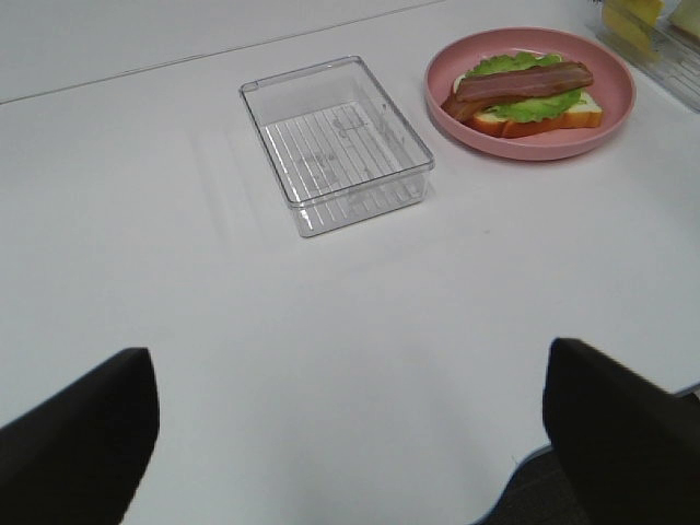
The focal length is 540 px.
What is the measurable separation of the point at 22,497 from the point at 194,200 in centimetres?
45.8

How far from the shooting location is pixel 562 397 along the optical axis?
113 mm

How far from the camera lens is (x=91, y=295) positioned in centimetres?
44.5

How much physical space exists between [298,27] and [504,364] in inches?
20.69

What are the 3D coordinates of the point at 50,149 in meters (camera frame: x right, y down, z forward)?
(-0.313, -0.094, 0.574)

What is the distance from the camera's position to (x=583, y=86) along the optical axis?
546 mm

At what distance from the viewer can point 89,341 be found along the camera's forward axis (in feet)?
1.366

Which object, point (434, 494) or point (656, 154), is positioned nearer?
point (434, 494)

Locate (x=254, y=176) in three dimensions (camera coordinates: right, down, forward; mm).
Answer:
(-92, -61, 531)

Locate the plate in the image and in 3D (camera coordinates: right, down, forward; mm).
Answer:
[613, 109], at (266, -129, 547)

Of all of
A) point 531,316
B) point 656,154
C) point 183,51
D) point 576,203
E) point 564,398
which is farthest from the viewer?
point 183,51

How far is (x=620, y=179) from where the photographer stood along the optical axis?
50.2 cm

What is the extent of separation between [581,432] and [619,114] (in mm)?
505

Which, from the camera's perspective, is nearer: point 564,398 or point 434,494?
point 564,398

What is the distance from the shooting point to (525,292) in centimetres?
42.6

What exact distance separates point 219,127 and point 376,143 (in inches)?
6.83

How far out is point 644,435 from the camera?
0.086 metres

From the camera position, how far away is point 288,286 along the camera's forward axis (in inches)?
17.39
